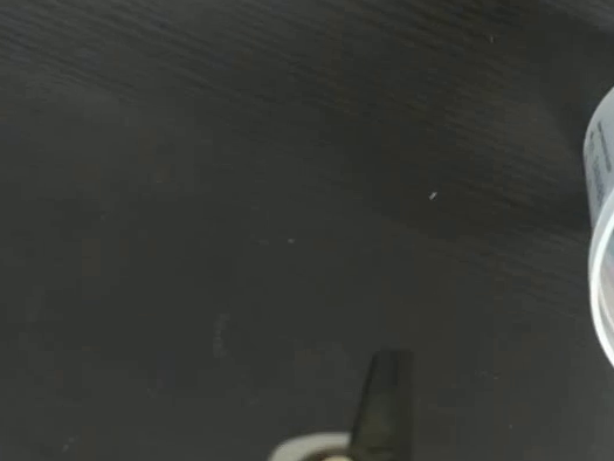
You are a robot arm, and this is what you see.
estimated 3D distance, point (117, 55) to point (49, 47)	1 inch
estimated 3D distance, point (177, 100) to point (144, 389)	5 inches
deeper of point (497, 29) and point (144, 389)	point (144, 389)
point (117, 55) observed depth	13 inches
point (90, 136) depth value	13 inches
